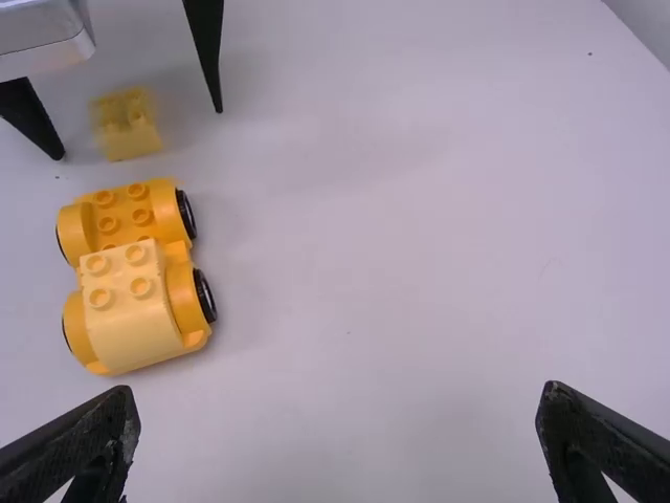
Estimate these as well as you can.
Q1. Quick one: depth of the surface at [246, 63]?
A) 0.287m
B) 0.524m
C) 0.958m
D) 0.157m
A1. A

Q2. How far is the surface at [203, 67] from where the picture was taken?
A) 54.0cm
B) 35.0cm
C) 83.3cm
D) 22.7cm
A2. D

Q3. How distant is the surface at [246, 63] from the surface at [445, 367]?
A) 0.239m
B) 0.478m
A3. A

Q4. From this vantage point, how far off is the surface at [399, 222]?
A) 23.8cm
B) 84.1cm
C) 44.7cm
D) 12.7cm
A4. A

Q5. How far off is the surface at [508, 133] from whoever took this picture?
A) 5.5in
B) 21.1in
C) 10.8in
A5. C

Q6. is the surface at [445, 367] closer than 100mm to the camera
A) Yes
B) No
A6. B

